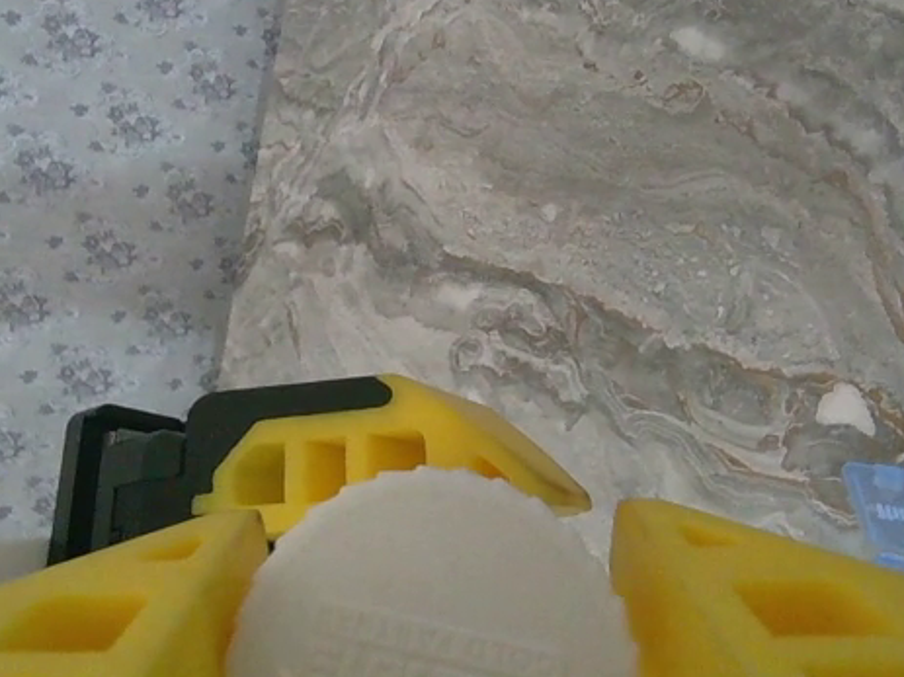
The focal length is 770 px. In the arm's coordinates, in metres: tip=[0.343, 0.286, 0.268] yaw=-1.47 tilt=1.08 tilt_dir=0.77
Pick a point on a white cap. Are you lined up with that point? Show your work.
White cap: pixel (426, 594)
Going straight down, the gripper lands at: (440, 541)
Gap right in the image ≈ 0.014 m
Gap up in the image ≈ -0.004 m
Image right, in the arm's axes = (cos(yaw), sin(yaw)) = (cos(-1.47), sin(-1.47)) = (0.101, -0.995)
Image up, in the arm's axes = (-sin(yaw), cos(yaw)) = (0.995, 0.101)
Move = gap right × image right + gap up × image up = 0.014 × (0.101, -0.995) + (-0.004) × (0.995, 0.101) = (-0.003, -0.014) m
New position = tip + move = (0.343, 0.286) + (-0.003, -0.014) = (0.340, 0.272) m
Length of the move = √((-0.003)² + (-0.014)²) = 0.014 m
Lined up (within 0.02 m)? 0.014 < 0.02, so yes
